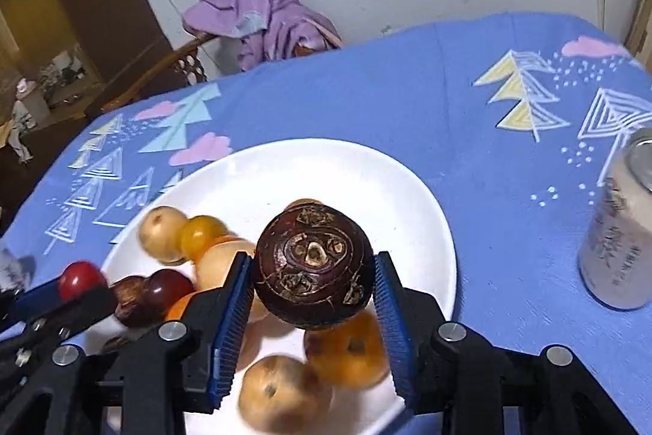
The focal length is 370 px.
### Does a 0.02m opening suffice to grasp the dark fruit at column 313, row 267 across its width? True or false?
false

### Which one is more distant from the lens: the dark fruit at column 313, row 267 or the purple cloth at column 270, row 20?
purple cloth

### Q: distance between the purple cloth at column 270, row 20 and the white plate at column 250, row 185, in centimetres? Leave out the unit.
77.1

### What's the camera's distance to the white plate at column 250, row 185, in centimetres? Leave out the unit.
31.2

